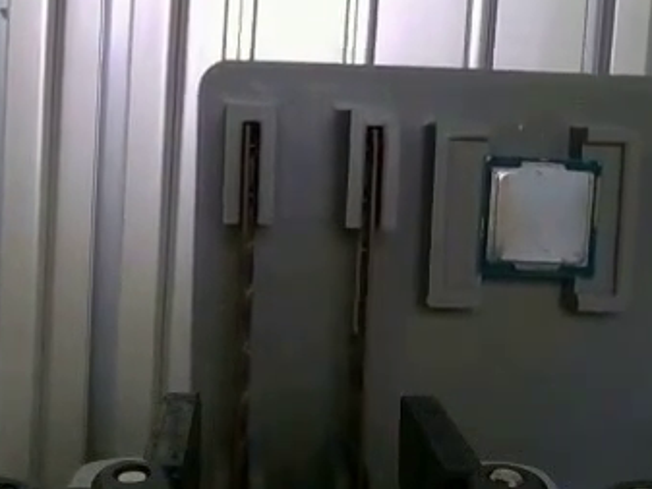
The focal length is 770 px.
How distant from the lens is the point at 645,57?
0.256m

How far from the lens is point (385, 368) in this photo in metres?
0.254

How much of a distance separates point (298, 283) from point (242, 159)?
0.048m

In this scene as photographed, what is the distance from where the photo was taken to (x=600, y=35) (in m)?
0.256

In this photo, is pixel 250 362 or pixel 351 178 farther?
pixel 250 362

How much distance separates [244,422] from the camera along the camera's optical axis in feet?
0.815

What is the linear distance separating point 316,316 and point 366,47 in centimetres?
8.8

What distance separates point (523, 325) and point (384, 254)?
5.2 centimetres

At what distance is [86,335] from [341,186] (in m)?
0.095

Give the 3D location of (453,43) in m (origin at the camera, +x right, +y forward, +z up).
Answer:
(0.041, 0.247, 0.065)

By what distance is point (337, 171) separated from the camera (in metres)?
0.242

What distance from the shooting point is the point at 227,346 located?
0.247 m

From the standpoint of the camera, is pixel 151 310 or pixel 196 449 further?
pixel 151 310

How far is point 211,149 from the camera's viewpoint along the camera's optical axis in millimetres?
237

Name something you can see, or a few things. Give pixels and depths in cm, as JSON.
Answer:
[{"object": "grey holder", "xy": [304, 124], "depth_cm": 23.8}, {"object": "square silver processor", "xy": [538, 217], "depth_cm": 24.1}]

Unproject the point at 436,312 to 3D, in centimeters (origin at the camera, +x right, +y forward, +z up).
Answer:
(3.5, 25.3, -2.1)

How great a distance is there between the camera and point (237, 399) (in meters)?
0.248
